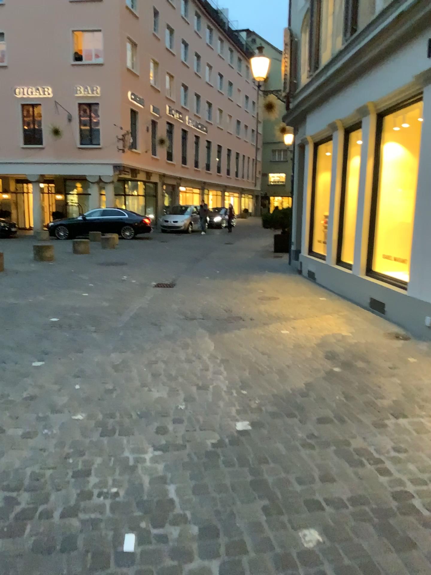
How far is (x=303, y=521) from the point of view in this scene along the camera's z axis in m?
2.01

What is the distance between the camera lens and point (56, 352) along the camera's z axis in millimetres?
4320

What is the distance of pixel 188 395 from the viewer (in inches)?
133

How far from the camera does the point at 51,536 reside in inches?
75.0

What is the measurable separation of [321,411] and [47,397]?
1.89m

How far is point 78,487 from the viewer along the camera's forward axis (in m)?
2.26

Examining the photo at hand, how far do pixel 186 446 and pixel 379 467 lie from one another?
1.02m

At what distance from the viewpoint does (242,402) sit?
3.25m

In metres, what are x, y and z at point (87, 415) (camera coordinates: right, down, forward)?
(-0.82, 0.86, 3.05)

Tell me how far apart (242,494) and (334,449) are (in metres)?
0.66

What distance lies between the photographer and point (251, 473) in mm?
2371

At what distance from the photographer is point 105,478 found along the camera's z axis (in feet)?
7.65

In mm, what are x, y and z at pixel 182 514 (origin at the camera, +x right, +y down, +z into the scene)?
(-142, 1012, 2061)

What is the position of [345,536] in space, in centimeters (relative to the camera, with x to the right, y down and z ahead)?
(53, 103, 191)

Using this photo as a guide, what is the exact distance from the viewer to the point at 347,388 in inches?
137
